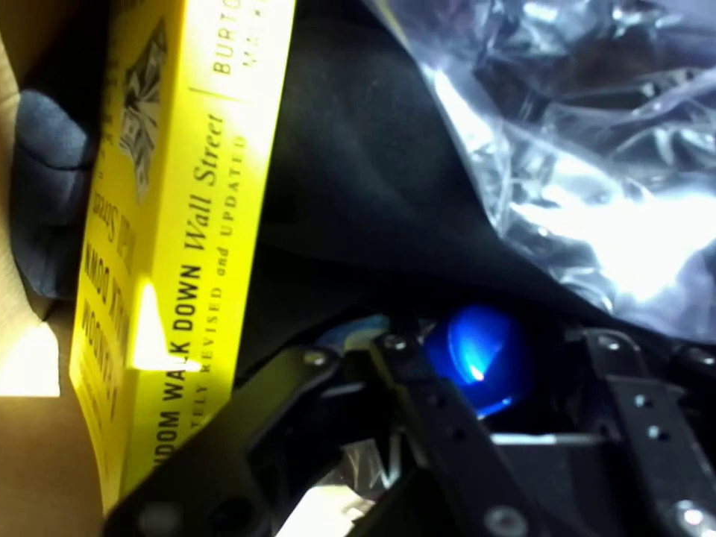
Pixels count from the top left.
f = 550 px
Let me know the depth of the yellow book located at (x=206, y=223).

The depth at the yellow book located at (x=206, y=223) is 6.6 inches.

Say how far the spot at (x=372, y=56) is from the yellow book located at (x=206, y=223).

The direct distance between the spot at (x=372, y=56) and the yellow book located at (x=206, y=223) works out to 2.7 inches.

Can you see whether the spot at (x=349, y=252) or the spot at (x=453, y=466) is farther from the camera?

Of the pair the spot at (x=349, y=252) and the spot at (x=453, y=466), the one farther out is the spot at (x=349, y=252).

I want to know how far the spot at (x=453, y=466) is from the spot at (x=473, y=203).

The direct distance between the spot at (x=453, y=466) and the spot at (x=473, y=203) works out to 3.3 inches.

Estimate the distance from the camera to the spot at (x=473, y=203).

The distance between the camera and the spot at (x=473, y=203) comes out to 5.7 inches.

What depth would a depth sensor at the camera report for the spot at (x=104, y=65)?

From the lens, the spot at (x=104, y=65) is about 9.4 inches away.

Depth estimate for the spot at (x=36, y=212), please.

The picture puts the spot at (x=36, y=212) at a depth of 9.9 inches.

